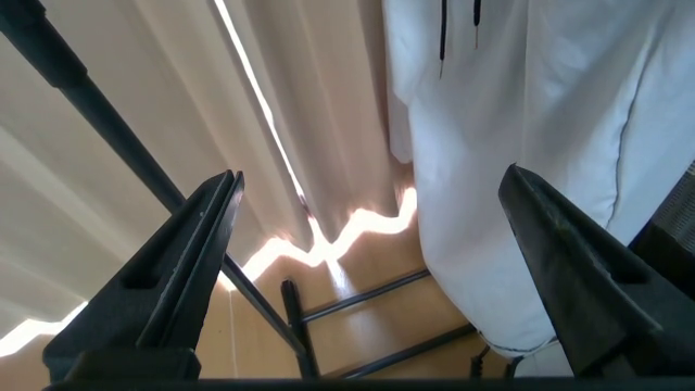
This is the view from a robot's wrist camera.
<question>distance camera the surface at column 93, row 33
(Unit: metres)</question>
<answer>Approximately 0.480 m.</answer>
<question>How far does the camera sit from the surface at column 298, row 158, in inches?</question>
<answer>Approximately 28.8 in.</answer>
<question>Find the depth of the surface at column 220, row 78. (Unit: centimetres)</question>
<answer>Approximately 59.0 cm.</answer>
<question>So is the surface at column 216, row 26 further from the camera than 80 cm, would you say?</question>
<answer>No.</answer>
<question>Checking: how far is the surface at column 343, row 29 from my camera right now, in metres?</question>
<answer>Approximately 0.578 m.</answer>
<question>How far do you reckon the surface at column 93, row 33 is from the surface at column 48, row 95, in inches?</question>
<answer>Approximately 5.5 in.</answer>
